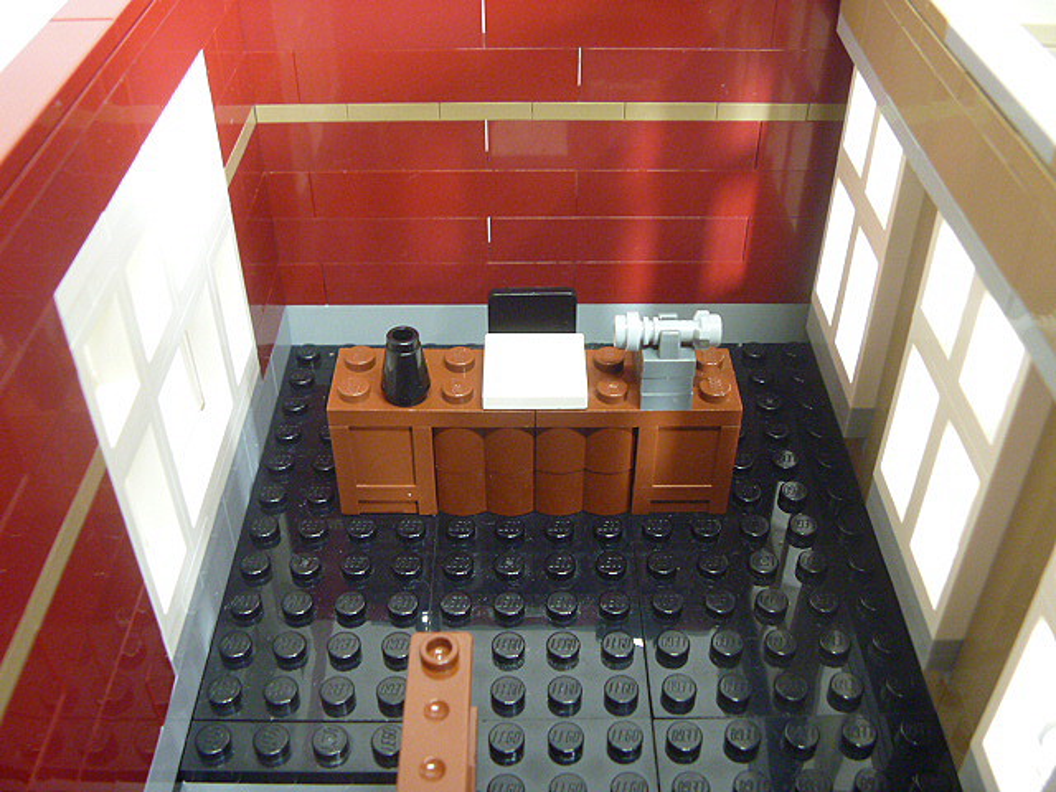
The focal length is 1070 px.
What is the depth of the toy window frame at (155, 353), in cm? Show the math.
Edge pixels: (200, 54), (170, 657)
Actual size ~ 8.4 cm
Size in the image = sqrt((200 - 170)**2 + (657 - 54)**2) = 604 px
Depth = focal length * actual size / size in the image = 1070 * 8.4 / 604 = 14.9 cm
